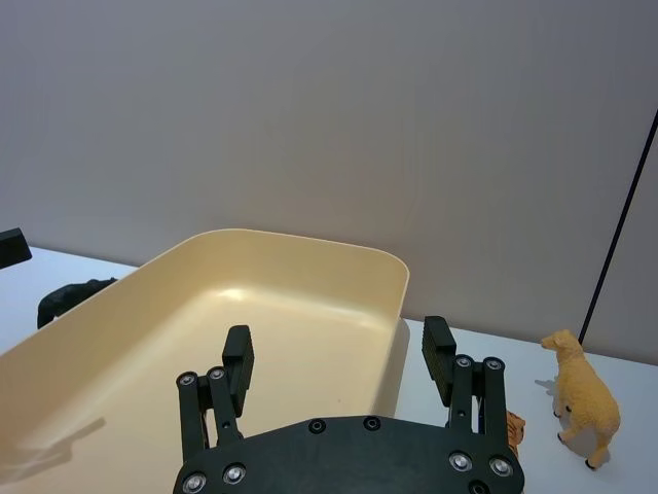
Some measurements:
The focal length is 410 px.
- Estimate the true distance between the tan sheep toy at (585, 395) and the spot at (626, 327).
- 161 millimetres.
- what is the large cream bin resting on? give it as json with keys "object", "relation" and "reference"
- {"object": "cream bin", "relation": "on", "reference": "white table"}
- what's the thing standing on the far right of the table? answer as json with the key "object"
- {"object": "tan toy sheep"}
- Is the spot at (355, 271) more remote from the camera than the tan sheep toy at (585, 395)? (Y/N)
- Y.
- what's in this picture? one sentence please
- a black robot gripper is held over a white table with a big cream plastic bin, a tan toy animal and a few partly hidden items, in front of a plain grey wall.
